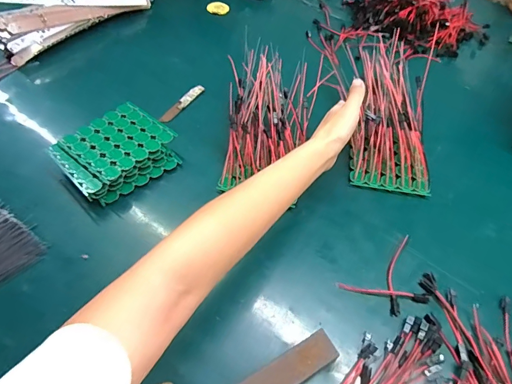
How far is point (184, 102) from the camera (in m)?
0.62
